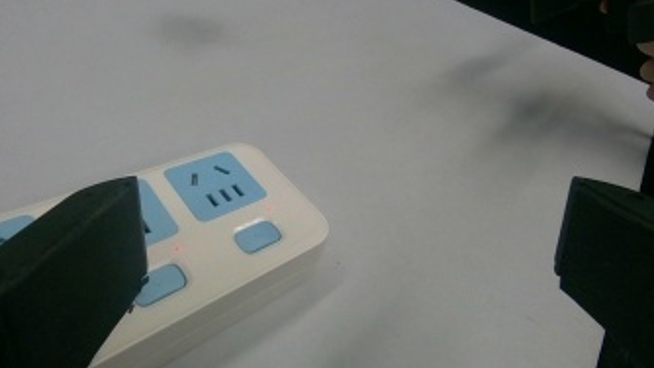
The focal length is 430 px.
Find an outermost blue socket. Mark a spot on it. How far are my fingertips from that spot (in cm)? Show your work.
Where the fingertips would meet: pixel (347, 190), depth ~ 11.4 cm
Outermost blue socket: pixel (218, 186), depth ~ 18.6 cm
Ahead = object depth - fingertip depth = 18.6 - 11.4 = 7.2 cm
Right of the fingertips ~ -5.0 cm
Down from the fingertips ~ 0.3 cm
Distance = sqrt(ahead**2 + right**2 + down**2) = sqrt(7.2**2 + (-5.0)**2 + 0.3**2) = 8.8 cm
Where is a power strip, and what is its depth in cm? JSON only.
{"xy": [233, 226], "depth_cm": 17.3}
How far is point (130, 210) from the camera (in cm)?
8.4
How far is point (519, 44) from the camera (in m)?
0.496
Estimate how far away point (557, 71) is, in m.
0.455
